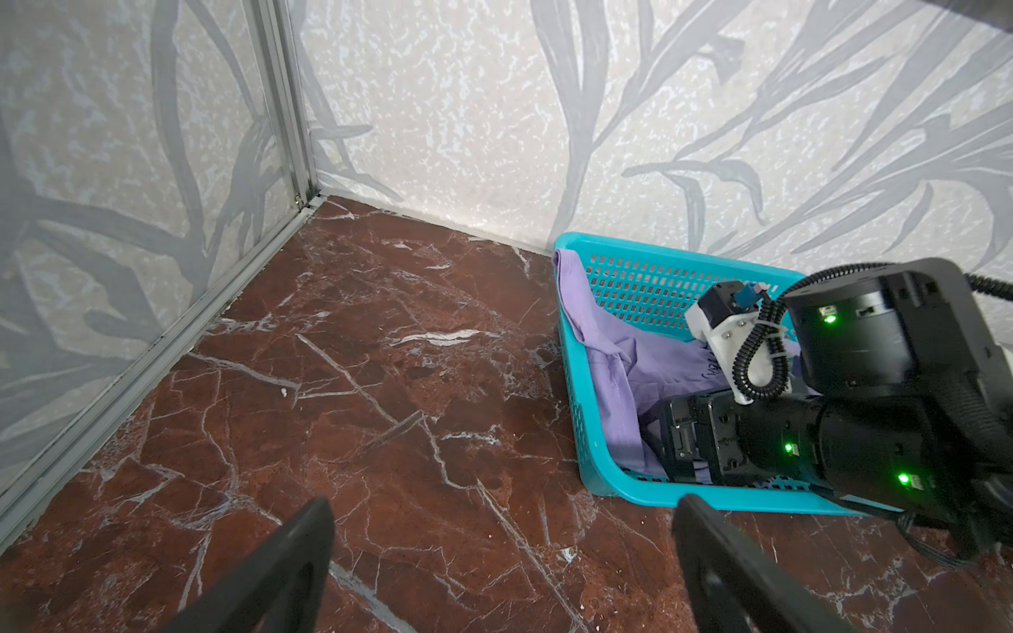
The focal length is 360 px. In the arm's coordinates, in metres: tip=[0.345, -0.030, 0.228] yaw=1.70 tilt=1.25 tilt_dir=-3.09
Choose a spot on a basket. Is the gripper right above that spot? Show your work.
Basket: pixel (649, 282)
Where the gripper would land: (429, 624)
Offset right in the picture ≈ 0.218 m
Offset up in the picture ≈ 0.300 m
Picture right, in the arm's axes = (cos(yaw), sin(yaw)) = (cos(1.70), sin(1.70)) = (-0.129, 0.992)
Picture up, in the arm's axes = (-sin(yaw), cos(yaw)) = (-0.992, -0.129)
Move = offset right × picture right + offset up × picture up = 0.218 × (-0.129, 0.992) + 0.300 × (-0.992, -0.129) = (-0.326, 0.178) m
Target = tip + move = (0.345, -0.030) + (-0.326, 0.178) = (0.019, 0.148) m
Length of the move = √((-0.326)² + 0.178²) = 0.371 m
Lined up (within 0.02 m)? 0.371 ≥ 0.02, so no
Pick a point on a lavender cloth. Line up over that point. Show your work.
Lavender cloth: pixel (645, 367)
Where the gripper would land: (429, 624)
Offset right in the picture ≈ 0.194 m
Offset up in the picture ≈ 0.195 m
Picture right, in the arm's axes = (cos(yaw), sin(yaw)) = (cos(1.70), sin(1.70)) = (-0.129, 0.992)
Picture up, in the arm's axes = (-sin(yaw), cos(yaw)) = (-0.992, -0.129)
Move = offset right × picture right + offset up × picture up = 0.194 × (-0.129, 0.992) + 0.195 × (-0.992, -0.129) = (-0.218, 0.167) m
Target = tip + move = (0.345, -0.030) + (-0.218, 0.167) = (0.127, 0.137) m
Length of the move = √((-0.218)² + 0.167²) = 0.275 m
Already lined up (within 0.02 m)? 0.275 ≥ 0.02, so no
